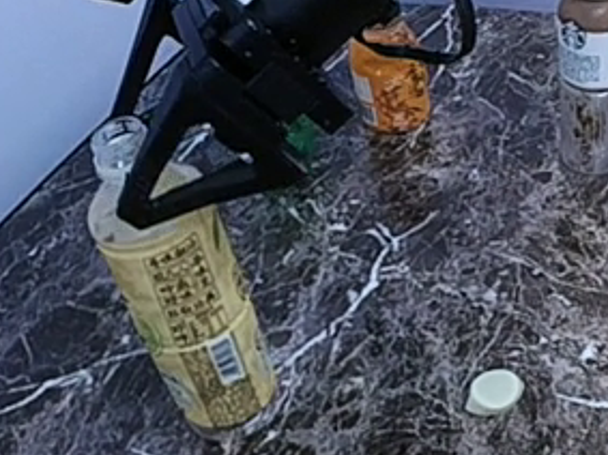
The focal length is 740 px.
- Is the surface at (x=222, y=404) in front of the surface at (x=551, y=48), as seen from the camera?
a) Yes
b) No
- a
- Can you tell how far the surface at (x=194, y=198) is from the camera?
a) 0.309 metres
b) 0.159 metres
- a
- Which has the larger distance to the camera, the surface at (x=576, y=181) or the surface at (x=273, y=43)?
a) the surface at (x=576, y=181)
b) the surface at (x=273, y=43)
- a
